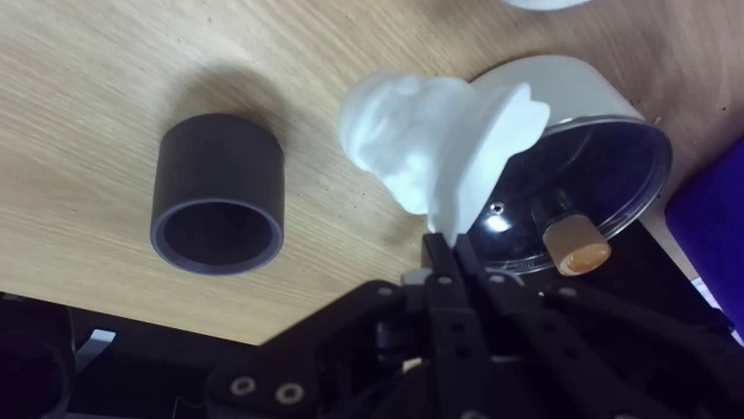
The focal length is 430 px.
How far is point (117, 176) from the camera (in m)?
0.340
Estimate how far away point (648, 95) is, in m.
0.368
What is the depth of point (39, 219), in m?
0.360
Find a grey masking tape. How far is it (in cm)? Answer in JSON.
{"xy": [221, 157], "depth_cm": 28.1}
